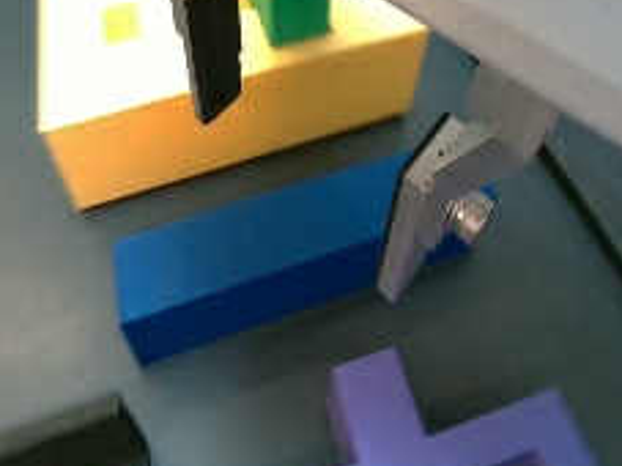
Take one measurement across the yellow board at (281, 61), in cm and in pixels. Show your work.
Actual span ≈ 23.4 cm
Endpoints: (39, 61), (420, 61)
Span in the image = 420 - 39 = 381 px
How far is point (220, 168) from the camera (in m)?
0.285
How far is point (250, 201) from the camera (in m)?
0.225
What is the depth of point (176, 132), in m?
0.253
